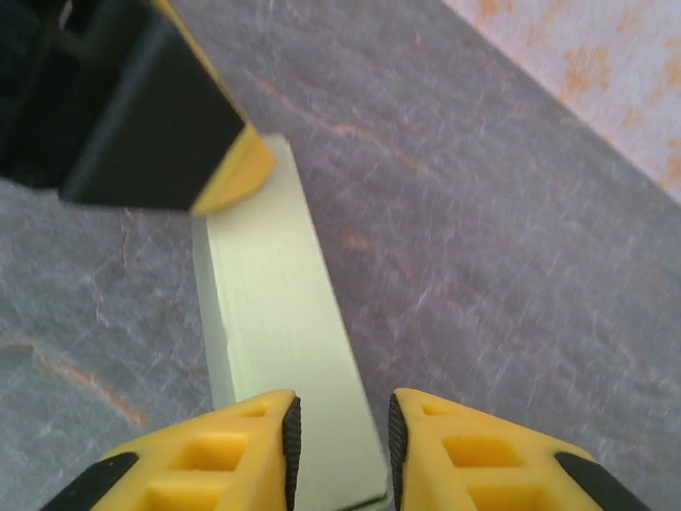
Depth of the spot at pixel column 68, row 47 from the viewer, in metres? 0.104 metres
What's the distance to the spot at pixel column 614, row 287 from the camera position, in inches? 13.4 inches
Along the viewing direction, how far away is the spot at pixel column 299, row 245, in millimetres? 159 millimetres
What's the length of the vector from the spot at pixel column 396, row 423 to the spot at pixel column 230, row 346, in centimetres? 6.8 centimetres
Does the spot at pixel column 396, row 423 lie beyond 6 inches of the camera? no
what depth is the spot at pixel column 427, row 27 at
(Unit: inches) 18.9 inches
